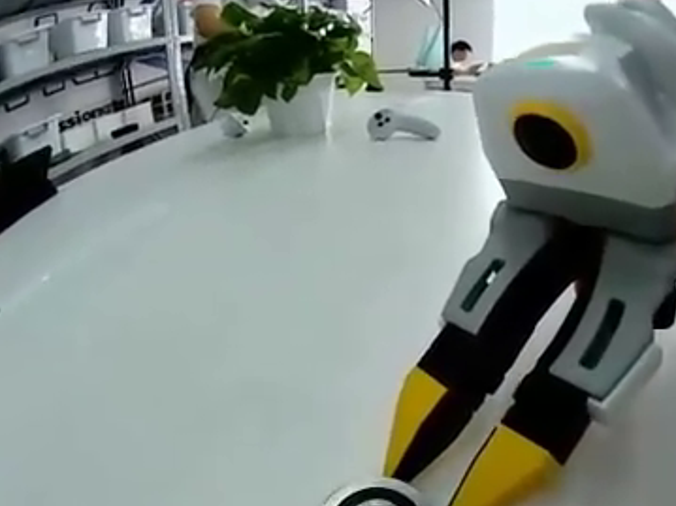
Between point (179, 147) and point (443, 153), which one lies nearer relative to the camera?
point (443, 153)

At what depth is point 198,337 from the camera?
23.9 centimetres

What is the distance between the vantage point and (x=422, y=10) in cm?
444.0

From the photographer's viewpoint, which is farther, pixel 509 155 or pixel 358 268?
pixel 358 268

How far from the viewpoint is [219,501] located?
0.453 ft

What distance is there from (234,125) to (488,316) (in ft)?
2.902

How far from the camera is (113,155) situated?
92.60 inches

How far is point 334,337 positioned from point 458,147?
50.6 centimetres

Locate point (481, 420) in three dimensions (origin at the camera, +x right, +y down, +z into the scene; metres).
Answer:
(0.065, 0.076, 0.162)

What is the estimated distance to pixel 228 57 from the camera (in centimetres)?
68.7

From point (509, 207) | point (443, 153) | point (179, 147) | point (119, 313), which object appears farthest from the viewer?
point (179, 147)

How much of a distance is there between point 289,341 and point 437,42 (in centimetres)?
216.3

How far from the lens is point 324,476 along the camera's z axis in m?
0.146

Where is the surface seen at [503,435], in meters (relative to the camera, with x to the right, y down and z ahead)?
(0.054, 0.058, 0.112)

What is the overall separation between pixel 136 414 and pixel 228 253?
0.583ft

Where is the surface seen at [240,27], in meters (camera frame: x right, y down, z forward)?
(-0.210, -0.470, 0.709)

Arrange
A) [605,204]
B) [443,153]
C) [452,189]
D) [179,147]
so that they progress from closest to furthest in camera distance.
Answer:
[605,204]
[452,189]
[443,153]
[179,147]

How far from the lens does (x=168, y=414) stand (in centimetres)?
18.3

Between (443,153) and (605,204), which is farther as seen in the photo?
(443,153)

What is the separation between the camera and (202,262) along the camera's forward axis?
1.089ft

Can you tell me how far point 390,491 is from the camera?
119 mm

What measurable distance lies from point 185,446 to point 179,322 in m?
0.107

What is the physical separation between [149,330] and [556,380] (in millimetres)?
248
